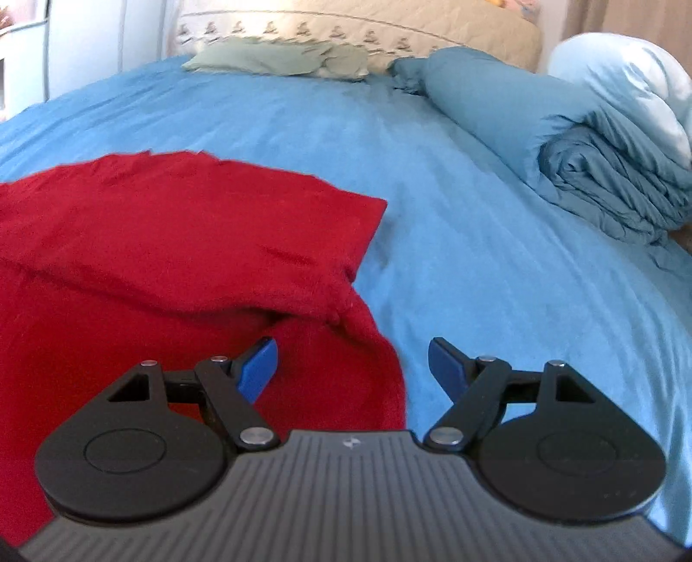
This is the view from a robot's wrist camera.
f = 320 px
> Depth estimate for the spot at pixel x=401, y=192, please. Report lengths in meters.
0.350
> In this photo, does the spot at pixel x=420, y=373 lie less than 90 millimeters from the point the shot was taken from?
No
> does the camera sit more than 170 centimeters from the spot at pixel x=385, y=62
No
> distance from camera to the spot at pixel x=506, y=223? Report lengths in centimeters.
33.9
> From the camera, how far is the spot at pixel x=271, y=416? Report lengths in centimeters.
12.8
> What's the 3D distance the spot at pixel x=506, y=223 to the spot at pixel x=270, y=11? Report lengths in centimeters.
150.8
